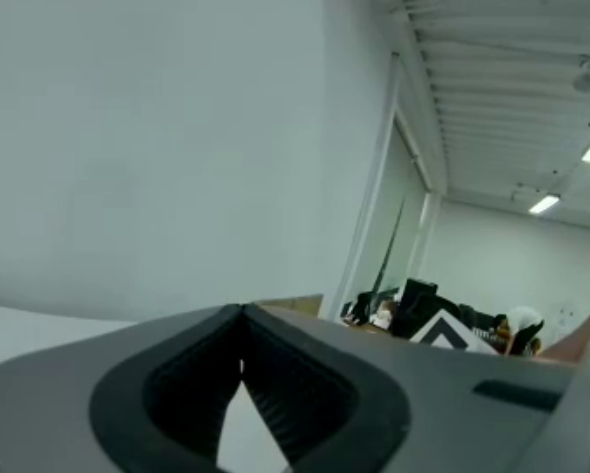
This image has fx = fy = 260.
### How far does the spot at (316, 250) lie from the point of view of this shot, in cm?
Approx. 126.0 centimeters

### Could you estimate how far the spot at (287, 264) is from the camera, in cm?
Approx. 108.5 centimeters

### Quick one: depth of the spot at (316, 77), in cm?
Approx. 90.3 centimeters

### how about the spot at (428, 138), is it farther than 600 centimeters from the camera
No

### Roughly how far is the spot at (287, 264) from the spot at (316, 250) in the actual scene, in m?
Approx. 0.224 meters

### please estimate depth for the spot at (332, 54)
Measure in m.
Approx. 0.957 meters

